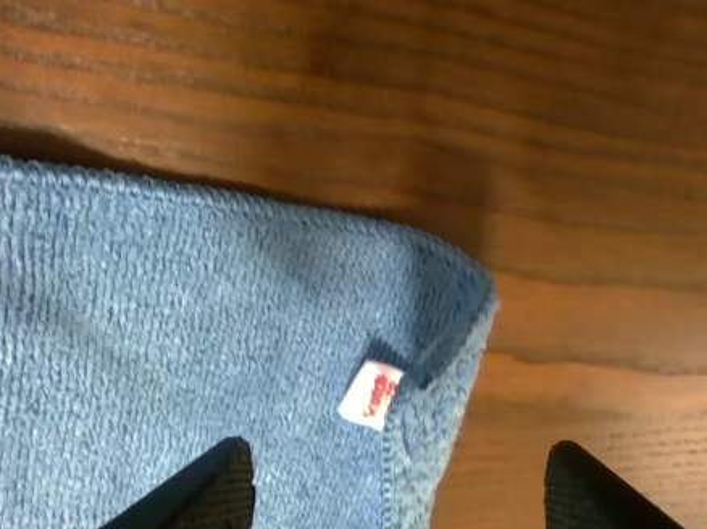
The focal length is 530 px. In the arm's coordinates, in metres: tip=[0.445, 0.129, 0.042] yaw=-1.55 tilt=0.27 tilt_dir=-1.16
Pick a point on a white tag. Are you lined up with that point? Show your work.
White tag: at (372, 392)
Where the gripper would land: (348, 359)
Error right in the image ≈ 0.006 m
Error up in the image ≈ -0.010 m
Image right, in the arm's axes = (cos(yaw), sin(yaw)) = (cos(-1.55), sin(-1.55)) = (0.021, -1.000)
Image up, in the arm's axes = (-sin(yaw), cos(yaw)) = (1.000, 0.021)
Move = error right * image right + error up * image up = 0.006 * (0.021, -1.000) + (-0.010) * (1.000, 0.021) = (-0.010, -0.006) m
New position = tip + move = (0.445, 0.129) + (-0.010, -0.006) = (0.435, 0.123) m
Length of the move = sqrt((-0.010)^2 + (-0.006)^2) = 0.012 m
Lined up (within 0.02 m)? 0.012 < 0.02, so yes
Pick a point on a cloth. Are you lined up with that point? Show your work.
Cloth: at (128, 291)
Where the gripper would land: (348, 359)
Error right in the image ≈ -0.052 m
Error up in the image ≈ 0.024 m
Image right, in the arm's axes = (cos(yaw), sin(yaw)) = (cos(-1.55), sin(-1.55)) = (0.021, -1.000)
Image up, in the arm's axes = (-sin(yaw), cos(yaw)) = (1.000, 0.021)
Move = error right * image right + error up * image up = -0.052 * (0.021, -1.000) + 0.024 * (1.000, 0.021) = (0.023, 0.053) m
New position = tip + move = (0.445, 0.129) + (0.023, 0.053) = (0.468, 0.182) m
Length of the move = sqrt(0.023^2 + 0.053^2) = 0.058 m
Lined up (within 0.02 m)? 0.058 >= 0.02, so no
